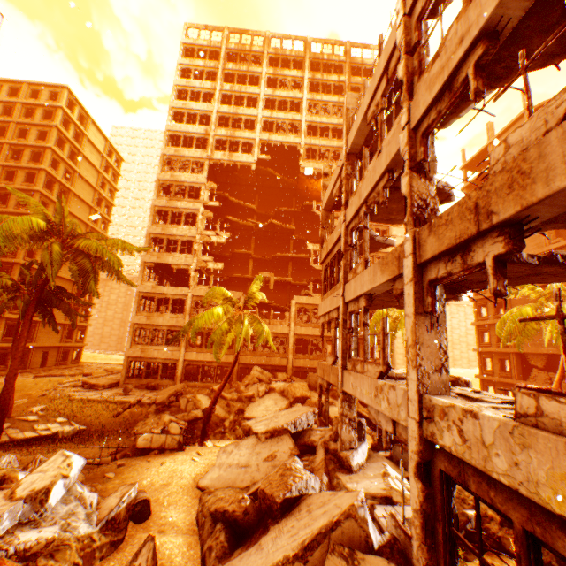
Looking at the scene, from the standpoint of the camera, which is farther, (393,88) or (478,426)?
(393,88)

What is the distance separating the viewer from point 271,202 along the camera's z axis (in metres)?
39.6

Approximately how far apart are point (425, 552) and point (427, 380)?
2.58 m

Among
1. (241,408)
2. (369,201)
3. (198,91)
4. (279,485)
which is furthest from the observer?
(198,91)

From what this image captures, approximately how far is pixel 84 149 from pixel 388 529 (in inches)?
2094

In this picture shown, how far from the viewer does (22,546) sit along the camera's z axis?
203 inches

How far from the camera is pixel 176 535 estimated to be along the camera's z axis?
7.18 m

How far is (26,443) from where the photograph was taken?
13.7m

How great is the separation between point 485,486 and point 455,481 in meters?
0.73

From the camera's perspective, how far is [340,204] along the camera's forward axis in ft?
52.5

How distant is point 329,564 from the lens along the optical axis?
4078mm

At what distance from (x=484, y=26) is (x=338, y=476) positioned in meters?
10.5

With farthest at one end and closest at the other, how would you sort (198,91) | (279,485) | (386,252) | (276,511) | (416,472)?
1. (198,91)
2. (386,252)
3. (279,485)
4. (276,511)
5. (416,472)

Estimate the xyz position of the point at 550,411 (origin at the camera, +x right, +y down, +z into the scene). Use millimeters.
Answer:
(2642, 1271, 2795)

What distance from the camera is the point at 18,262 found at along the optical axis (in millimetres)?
31922

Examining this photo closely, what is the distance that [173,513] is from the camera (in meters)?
8.03

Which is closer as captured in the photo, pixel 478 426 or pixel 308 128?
pixel 478 426

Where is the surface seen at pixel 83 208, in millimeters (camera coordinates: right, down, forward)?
(-29927, -11214, 42469)

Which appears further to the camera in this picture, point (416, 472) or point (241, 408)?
point (241, 408)

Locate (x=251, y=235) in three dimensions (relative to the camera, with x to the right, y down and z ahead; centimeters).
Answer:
(-404, -609, 3644)

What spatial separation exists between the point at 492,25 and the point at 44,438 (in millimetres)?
21388

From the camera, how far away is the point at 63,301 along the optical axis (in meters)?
17.1

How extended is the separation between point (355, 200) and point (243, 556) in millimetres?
9882
